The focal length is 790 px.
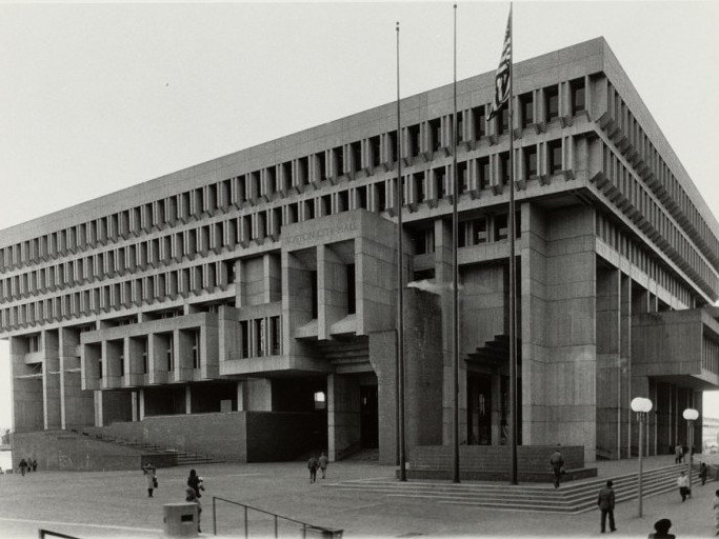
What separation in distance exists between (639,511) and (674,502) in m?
6.07

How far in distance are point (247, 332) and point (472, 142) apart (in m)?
21.1

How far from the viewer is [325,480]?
38.0m

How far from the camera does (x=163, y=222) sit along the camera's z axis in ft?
232

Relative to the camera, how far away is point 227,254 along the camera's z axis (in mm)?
64118

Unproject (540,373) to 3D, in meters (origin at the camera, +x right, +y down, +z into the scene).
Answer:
(10.96, 6.28, 47.82)

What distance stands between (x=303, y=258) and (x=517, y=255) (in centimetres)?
1409

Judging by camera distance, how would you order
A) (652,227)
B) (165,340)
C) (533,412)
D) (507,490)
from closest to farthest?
1. (507,490)
2. (533,412)
3. (652,227)
4. (165,340)

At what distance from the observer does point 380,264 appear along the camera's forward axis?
164ft

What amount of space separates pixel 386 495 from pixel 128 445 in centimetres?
3225

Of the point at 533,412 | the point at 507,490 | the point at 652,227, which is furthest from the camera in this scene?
the point at 652,227

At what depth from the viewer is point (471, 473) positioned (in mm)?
31316

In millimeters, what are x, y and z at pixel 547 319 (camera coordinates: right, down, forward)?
(11716, 3110, 49102)

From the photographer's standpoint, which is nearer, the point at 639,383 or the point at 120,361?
the point at 639,383

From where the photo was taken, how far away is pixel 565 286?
159 feet

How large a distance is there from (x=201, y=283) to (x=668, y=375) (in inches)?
1487

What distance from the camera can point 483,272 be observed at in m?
50.8

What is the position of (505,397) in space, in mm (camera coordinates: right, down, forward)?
(10650, 9311, 57476)

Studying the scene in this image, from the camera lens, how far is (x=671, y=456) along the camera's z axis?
57.7 m

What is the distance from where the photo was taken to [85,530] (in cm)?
2284

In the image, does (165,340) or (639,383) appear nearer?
(639,383)

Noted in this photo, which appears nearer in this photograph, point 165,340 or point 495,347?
point 495,347

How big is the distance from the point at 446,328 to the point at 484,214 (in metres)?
7.72
